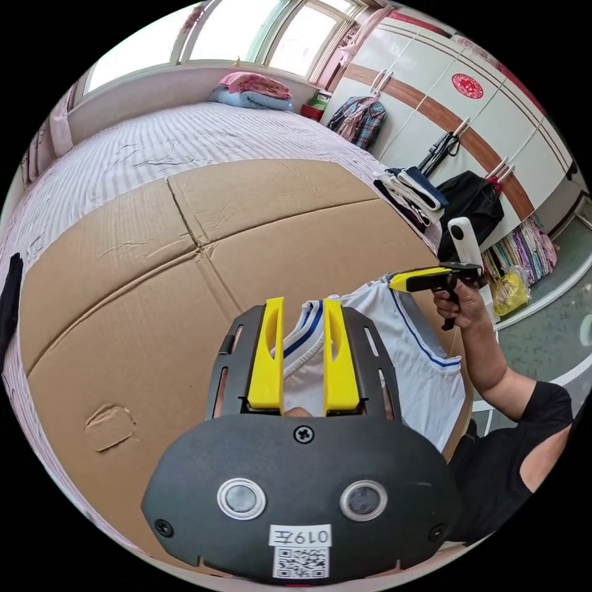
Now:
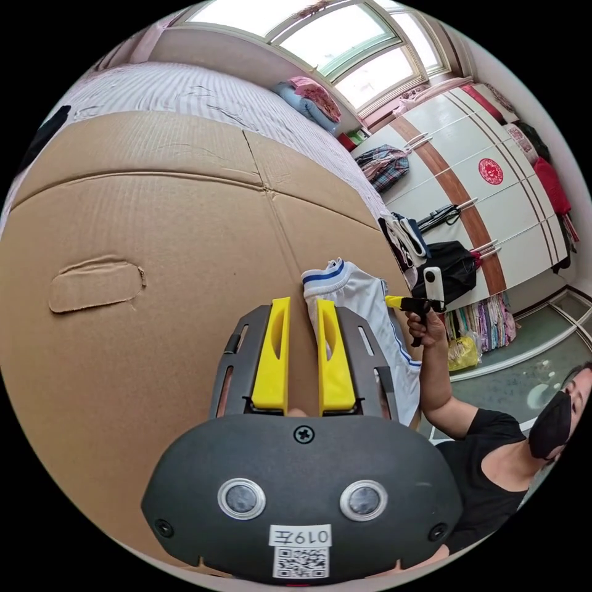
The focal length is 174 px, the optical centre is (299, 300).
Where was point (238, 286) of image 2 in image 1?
[199, 396]
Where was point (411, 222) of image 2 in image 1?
[411, 172]
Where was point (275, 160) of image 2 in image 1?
[210, 194]
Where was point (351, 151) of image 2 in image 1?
[319, 119]
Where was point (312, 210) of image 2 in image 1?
[269, 235]
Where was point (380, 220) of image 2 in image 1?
[376, 182]
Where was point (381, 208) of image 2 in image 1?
[374, 168]
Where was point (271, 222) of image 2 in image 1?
[214, 295]
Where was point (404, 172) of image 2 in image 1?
[383, 117]
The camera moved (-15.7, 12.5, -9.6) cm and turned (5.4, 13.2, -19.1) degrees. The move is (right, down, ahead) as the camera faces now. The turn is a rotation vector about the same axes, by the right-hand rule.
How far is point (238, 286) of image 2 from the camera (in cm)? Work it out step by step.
In image 1: (199, 396)
Lens distortion: too large to triangulate
Depth ≈ 26.3 cm
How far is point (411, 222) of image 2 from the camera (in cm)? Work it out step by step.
In image 1: (411, 172)
Lens distortion: too large to triangulate
Depth ≈ 123.0 cm
